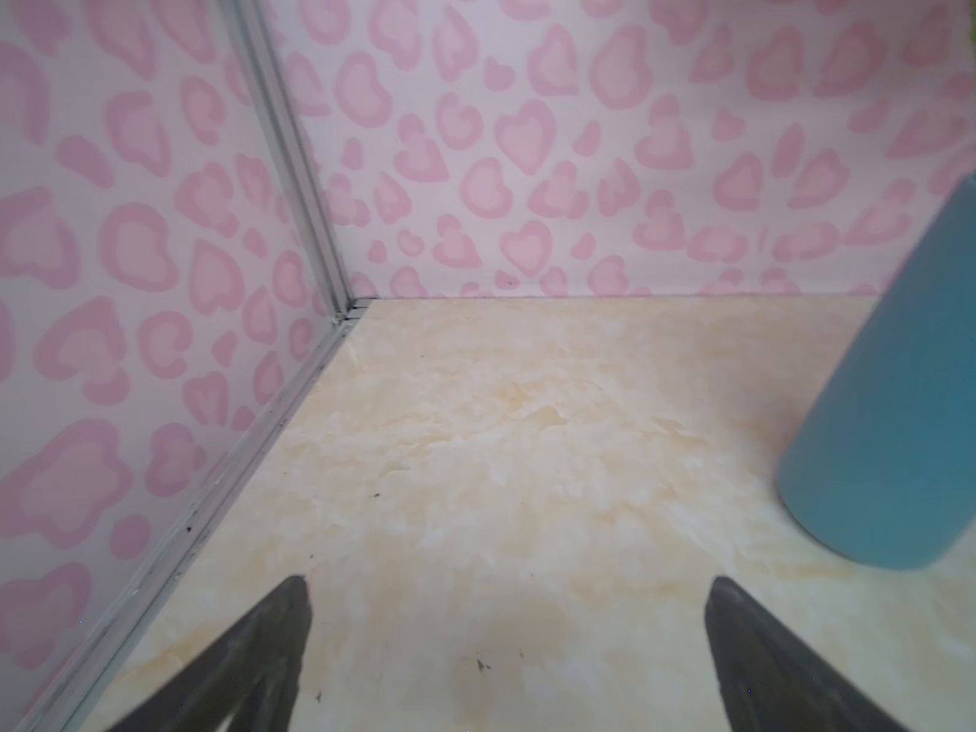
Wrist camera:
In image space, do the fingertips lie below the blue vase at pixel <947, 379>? yes
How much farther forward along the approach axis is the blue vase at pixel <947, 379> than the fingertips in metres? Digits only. 0.110
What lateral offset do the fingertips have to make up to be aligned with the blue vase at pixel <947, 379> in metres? right by 0.217
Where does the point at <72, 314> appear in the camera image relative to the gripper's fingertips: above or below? above
